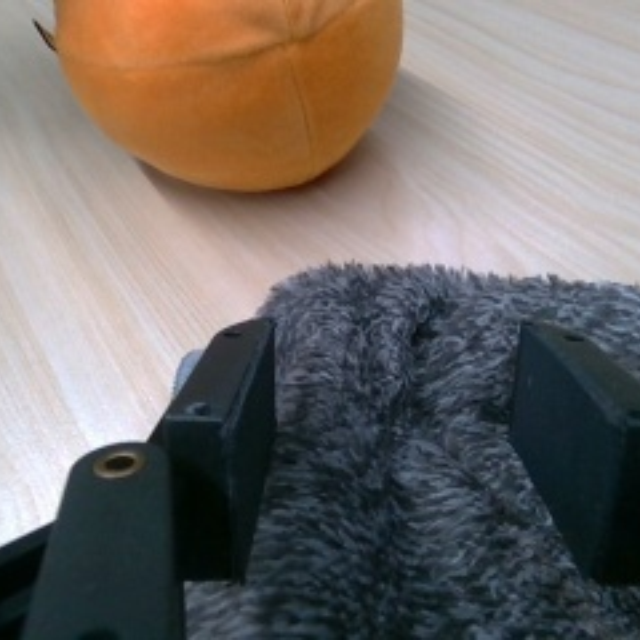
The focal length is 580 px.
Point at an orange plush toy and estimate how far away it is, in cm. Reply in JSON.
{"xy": [233, 86], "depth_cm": 17.8}
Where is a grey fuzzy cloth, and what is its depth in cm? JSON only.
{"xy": [406, 548], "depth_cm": 9.8}
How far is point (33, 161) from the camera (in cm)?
27.8
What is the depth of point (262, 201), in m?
0.24
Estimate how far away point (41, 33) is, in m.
0.36
